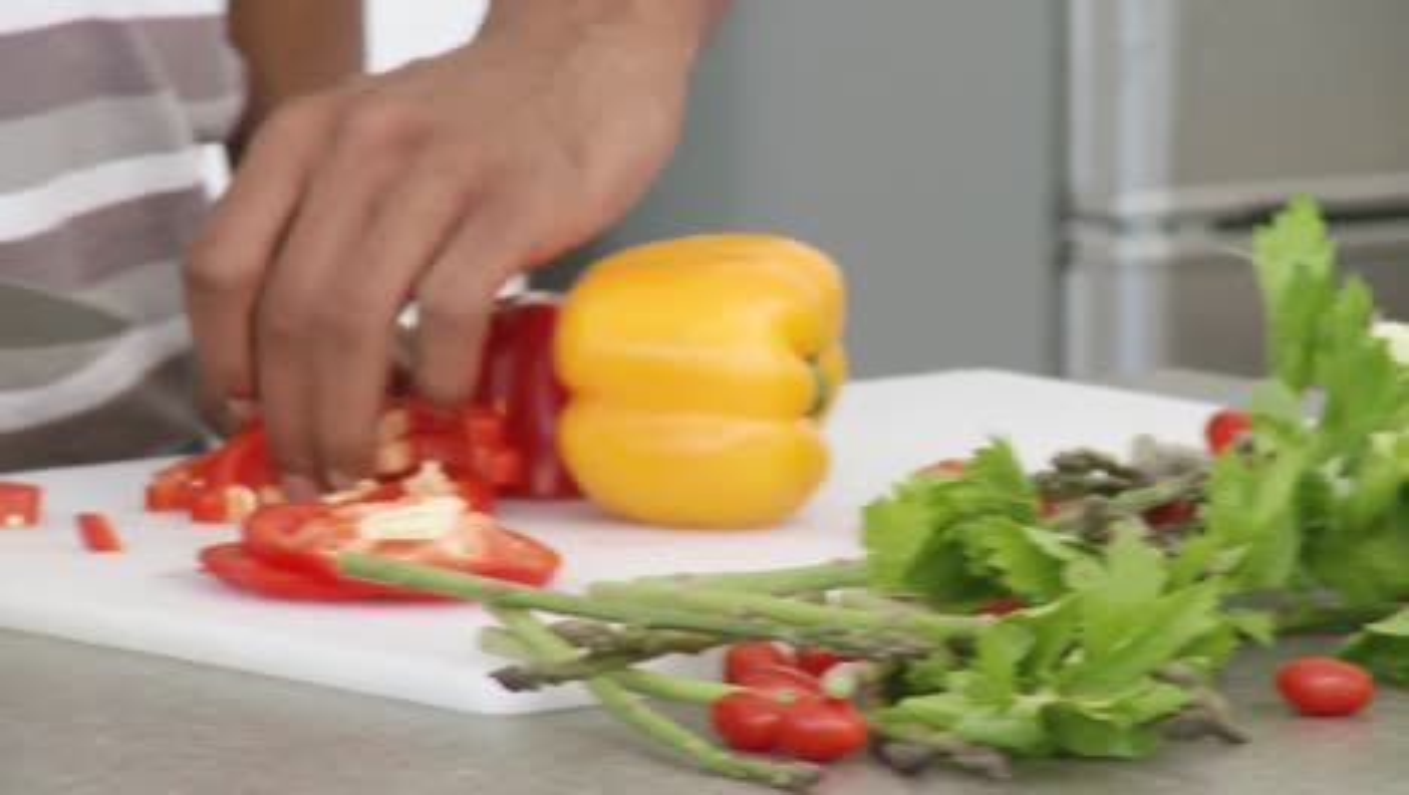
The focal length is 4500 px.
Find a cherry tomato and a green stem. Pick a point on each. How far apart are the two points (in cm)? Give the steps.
Cherry tomato: pixel (1326, 685), depth ≈ 111.2 cm
Green stem: pixel (627, 609), depth ≈ 108.6 cm
Offset in the image plane ≈ 17.3 cm
Depth offset = 111.2 - 108.6 = 2.6 cm
Distance = √(offset in the image plane² + depth offset²) = √(17.3² + 2.6²) = 17.5 cm
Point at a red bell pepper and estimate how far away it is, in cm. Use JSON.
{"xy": [528, 392], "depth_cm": 144.6}
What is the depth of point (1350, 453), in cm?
115.4
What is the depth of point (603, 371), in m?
1.398
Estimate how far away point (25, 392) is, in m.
1.524
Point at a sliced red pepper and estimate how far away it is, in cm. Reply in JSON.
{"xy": [344, 534], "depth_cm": 123.6}
